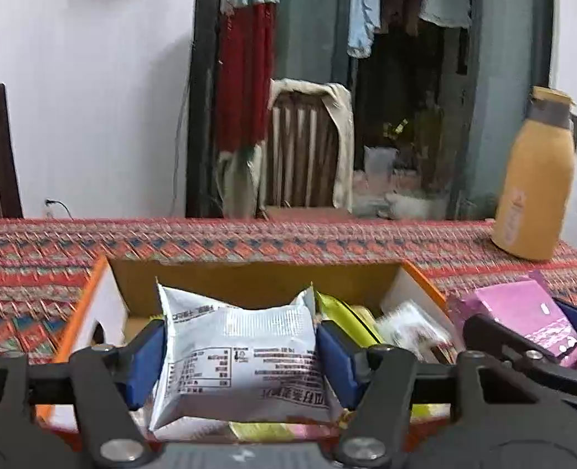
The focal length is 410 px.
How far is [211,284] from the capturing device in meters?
0.41

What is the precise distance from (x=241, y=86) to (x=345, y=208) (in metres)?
0.69

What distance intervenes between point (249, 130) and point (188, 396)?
144.7cm

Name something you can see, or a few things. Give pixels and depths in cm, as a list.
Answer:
- white snack packet [237, 360]: 13.5 cm

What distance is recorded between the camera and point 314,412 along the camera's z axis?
130mm

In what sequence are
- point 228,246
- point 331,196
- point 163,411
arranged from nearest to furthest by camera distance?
point 163,411
point 228,246
point 331,196

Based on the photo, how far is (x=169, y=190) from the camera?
1904mm

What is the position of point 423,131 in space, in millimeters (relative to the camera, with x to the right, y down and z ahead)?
(1320, -983, 3787)

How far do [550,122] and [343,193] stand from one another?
1185 mm

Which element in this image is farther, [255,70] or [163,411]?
[255,70]

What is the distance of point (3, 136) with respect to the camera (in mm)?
921

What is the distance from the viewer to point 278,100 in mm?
1581

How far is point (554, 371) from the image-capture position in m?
0.13

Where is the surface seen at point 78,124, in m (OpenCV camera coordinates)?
(-0.928, -0.496, 1.637)

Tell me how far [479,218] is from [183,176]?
6.246ft

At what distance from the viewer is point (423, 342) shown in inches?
13.09

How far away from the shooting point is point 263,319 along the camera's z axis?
0.15m

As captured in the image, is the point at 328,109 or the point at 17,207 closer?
the point at 17,207
